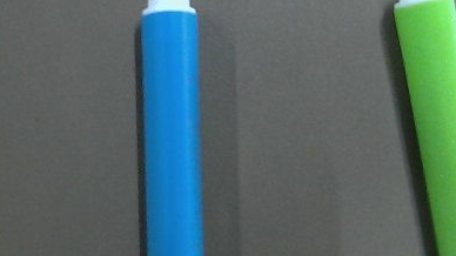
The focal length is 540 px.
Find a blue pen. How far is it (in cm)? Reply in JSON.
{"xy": [171, 19], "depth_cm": 14.7}
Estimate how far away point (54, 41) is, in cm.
16.0
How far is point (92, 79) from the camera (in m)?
0.16
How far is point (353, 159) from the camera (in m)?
0.16
